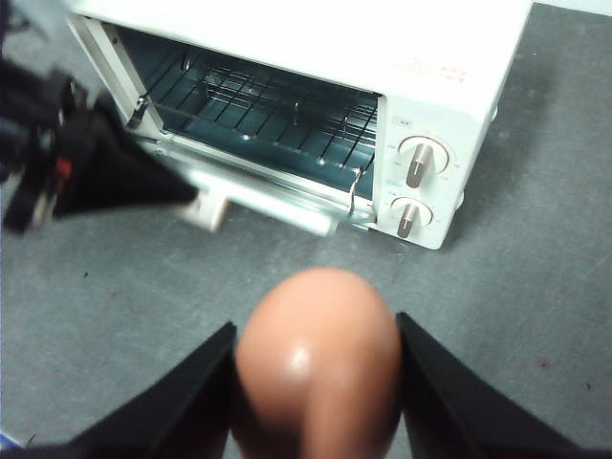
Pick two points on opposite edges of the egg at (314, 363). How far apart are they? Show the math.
Real size ≈ 3.9 cm
Edge pixels: (235, 363), (401, 363)
Size in the image = 401 - 235 = 166 px
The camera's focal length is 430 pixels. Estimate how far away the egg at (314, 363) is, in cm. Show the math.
Depth = focal length · real size / size in the image = 430 · 3.9 / 166 = 10.1 cm
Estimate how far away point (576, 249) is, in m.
0.435
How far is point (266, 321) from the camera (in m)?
0.102
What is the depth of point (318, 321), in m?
0.097
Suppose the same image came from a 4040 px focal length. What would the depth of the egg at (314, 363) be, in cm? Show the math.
Depth = focal length · real size / size in the image = 4040 · 3.9 / 166 = 94.9 cm
